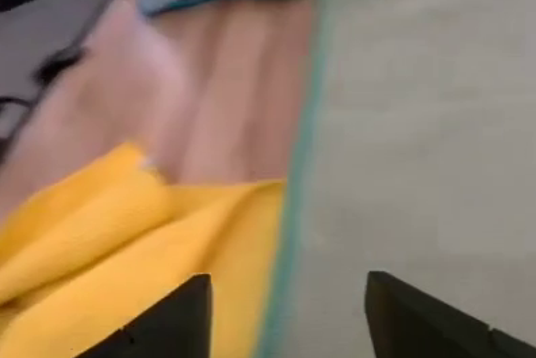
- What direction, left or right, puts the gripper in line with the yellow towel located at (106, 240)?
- Left
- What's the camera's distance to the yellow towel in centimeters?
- 21.5 cm
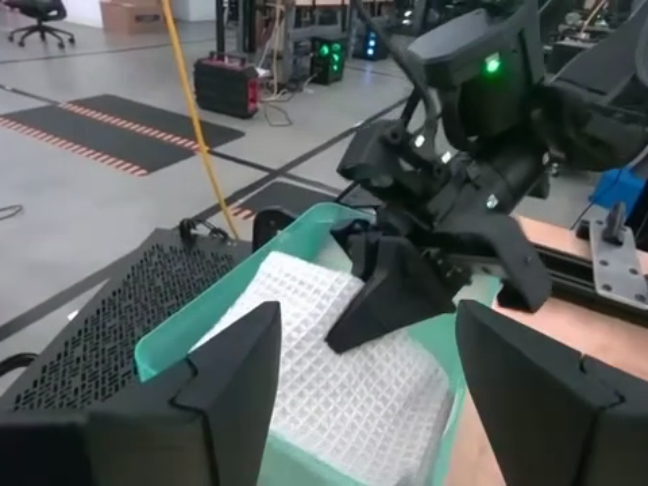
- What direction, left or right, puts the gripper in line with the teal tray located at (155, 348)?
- Left
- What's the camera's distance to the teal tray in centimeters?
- 26.9 cm
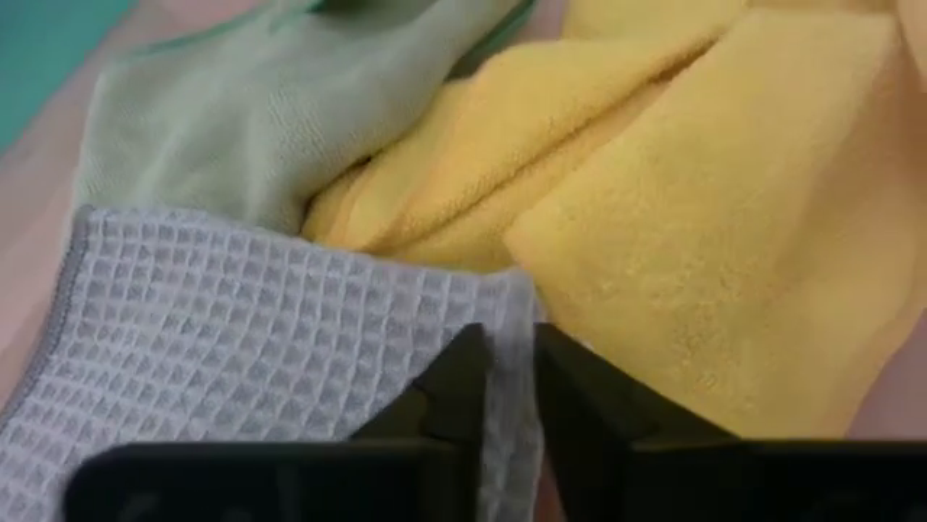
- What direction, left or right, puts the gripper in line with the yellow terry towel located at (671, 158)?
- Right
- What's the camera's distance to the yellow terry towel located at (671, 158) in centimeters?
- 12.1 cm
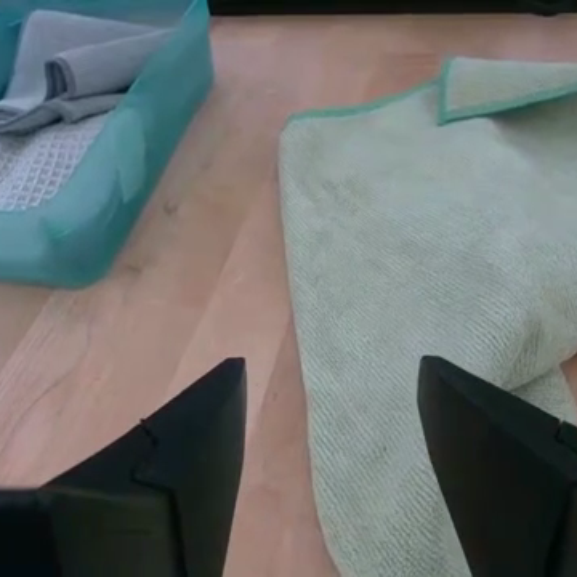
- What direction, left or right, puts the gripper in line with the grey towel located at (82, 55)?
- Left
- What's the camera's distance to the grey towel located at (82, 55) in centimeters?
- 34.9 cm
